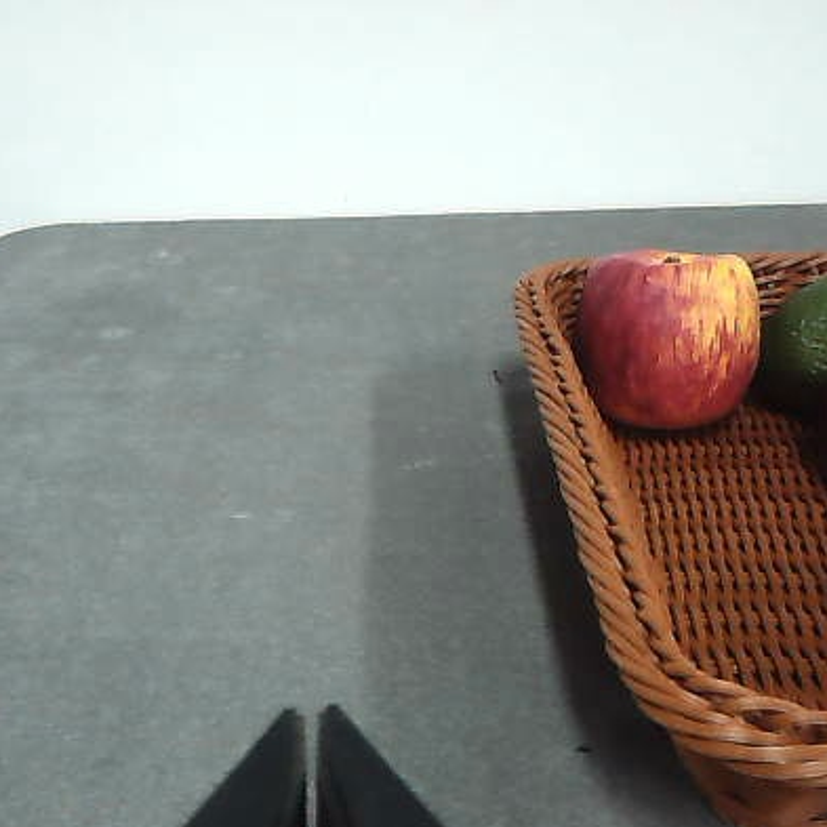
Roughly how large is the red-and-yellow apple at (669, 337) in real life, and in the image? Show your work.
Actual size ~ 6.9 cm
Edge pixels: (669, 251), (669, 430)
Apparent size = 430 - 251 = 179 px
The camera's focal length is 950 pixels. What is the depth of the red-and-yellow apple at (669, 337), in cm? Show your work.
Distance = focal length * actual size / apparent size = 950 * 6.9 / 179 = 36.6 cm
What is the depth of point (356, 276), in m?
0.604
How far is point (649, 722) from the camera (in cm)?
27.5
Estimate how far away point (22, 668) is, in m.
0.305
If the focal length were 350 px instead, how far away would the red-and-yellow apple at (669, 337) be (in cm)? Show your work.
Distance = focal length * actual size / apparent size = 350 * 6.9 / 179 = 13.5 cm
